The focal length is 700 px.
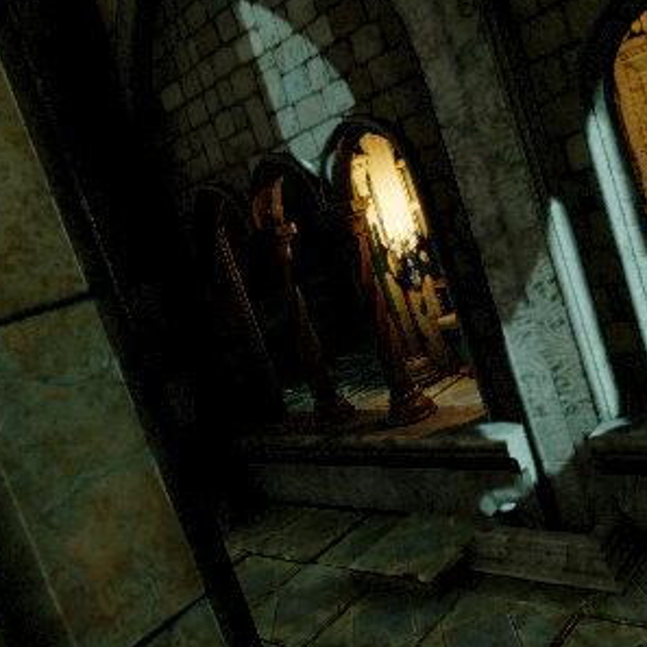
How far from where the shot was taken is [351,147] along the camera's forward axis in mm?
5205

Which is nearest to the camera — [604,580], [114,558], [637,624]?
[114,558]

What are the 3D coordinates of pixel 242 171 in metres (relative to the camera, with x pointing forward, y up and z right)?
(6.16, 1.35, -0.67)

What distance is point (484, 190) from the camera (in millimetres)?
4337

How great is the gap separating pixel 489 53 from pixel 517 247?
1.18 metres

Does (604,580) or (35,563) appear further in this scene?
(604,580)

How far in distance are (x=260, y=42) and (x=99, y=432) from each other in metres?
4.27

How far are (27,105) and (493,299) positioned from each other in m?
3.23

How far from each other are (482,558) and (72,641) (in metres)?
3.22

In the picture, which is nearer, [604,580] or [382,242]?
[604,580]

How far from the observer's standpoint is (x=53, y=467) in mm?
1952

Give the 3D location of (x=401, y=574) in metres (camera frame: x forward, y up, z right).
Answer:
(4.65, -1.66, 0.55)

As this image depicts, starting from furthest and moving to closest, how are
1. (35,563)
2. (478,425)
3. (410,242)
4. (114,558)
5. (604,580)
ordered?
(410,242) > (478,425) > (604,580) > (114,558) > (35,563)

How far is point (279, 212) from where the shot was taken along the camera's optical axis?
6237mm

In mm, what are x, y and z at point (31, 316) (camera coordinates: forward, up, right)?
(1960, 22, -770)

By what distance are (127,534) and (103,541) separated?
0.07 metres

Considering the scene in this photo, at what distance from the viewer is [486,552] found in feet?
15.1

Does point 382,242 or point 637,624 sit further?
point 382,242

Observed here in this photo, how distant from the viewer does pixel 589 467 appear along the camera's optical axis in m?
4.47

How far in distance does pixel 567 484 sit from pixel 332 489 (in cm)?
238

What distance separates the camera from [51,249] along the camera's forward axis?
2013mm

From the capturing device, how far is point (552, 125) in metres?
3.99

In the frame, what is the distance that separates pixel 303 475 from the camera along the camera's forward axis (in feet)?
21.8
